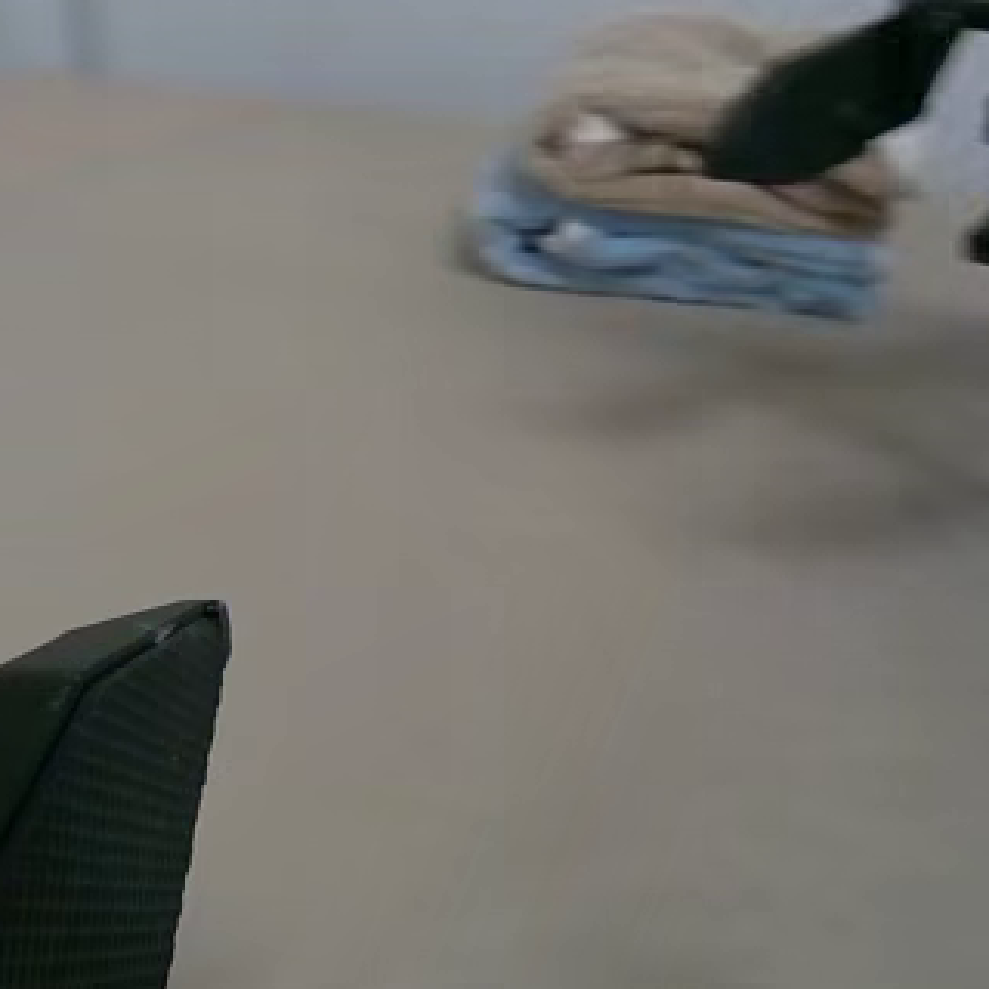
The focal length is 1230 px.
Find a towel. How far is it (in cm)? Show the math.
Position in the image: (548, 242)
Opposite edges: (475, 211), (875, 306)
Size in pixels = sqrt((875 - 475)**2 + (306 - 211)**2) = 411 px
Real size ~ 15.0 cm
Distance = focal length * real size / size in pixels = 1230 * 15.0 / 411 = 44.9 cm
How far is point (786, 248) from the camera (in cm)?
43.2
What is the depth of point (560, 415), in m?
0.35
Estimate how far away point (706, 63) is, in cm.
43.9
